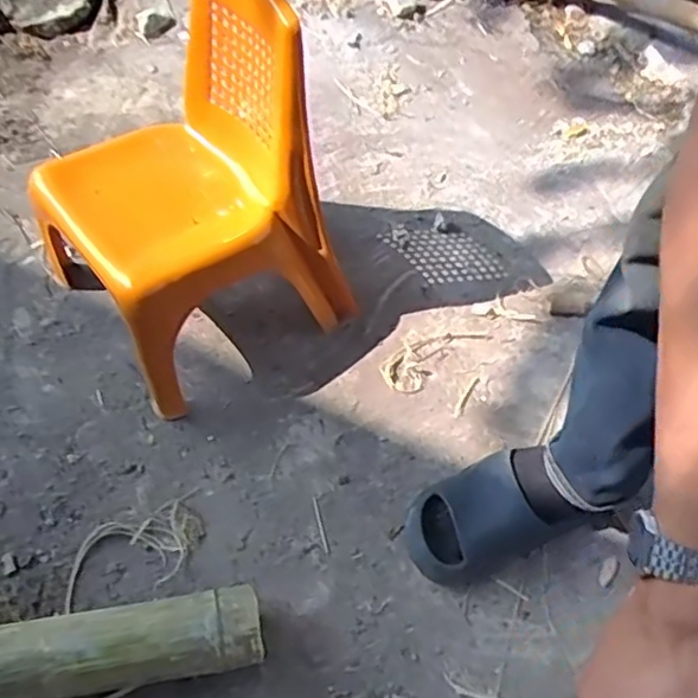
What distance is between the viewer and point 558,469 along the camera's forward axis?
2.618 feet

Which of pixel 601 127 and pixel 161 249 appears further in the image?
pixel 601 127

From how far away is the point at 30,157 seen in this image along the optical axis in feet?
4.202

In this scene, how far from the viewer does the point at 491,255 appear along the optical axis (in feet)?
3.660

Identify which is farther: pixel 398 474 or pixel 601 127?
pixel 601 127

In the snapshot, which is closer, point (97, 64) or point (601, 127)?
point (601, 127)

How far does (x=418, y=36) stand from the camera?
1.386m

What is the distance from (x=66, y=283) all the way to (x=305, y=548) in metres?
0.542

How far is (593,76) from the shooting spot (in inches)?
53.53

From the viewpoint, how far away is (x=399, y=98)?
1296 mm

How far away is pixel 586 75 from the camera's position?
1360 mm

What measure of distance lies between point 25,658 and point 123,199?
1.767 feet

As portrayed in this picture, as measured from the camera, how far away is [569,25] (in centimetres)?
141.9

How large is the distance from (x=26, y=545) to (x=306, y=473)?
1.089ft

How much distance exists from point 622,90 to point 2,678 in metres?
1.304

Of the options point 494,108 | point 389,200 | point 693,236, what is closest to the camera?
point 693,236

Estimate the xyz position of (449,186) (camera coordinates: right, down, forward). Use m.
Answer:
(0.163, -0.262, 1.186)

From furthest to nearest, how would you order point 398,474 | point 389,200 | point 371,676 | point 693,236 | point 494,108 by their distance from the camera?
point 494,108
point 389,200
point 398,474
point 371,676
point 693,236

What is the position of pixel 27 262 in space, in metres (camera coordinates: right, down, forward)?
(-0.482, -0.130, 1.125)

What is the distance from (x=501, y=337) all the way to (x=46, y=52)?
1.055 metres

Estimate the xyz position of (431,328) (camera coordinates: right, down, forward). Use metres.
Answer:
(0.117, -0.028, 1.030)

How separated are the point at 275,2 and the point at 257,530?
57.7 centimetres

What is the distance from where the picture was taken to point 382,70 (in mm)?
1327
